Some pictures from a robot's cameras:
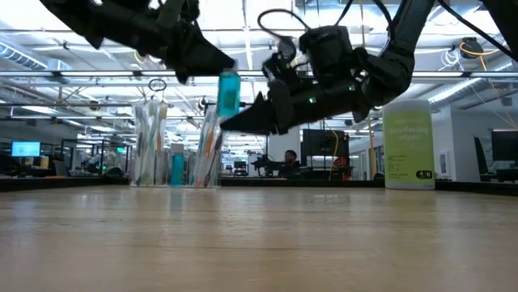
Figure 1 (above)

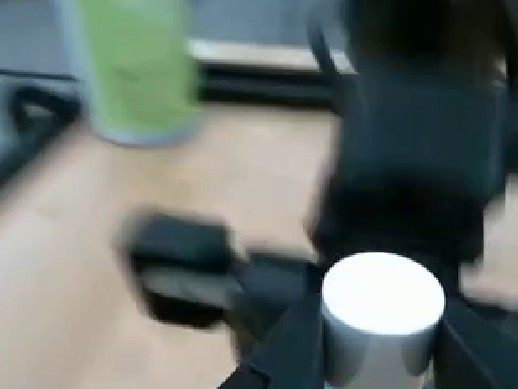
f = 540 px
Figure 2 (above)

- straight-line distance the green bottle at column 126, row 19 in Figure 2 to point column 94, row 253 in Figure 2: 8 inches
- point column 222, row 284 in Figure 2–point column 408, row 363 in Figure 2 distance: 4 inches
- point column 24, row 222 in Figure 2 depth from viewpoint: 18 inches
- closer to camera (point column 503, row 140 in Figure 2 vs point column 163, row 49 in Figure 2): Point column 503, row 140 in Figure 2
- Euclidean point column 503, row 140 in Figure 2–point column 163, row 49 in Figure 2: 16 inches
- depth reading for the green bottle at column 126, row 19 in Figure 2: 19 inches
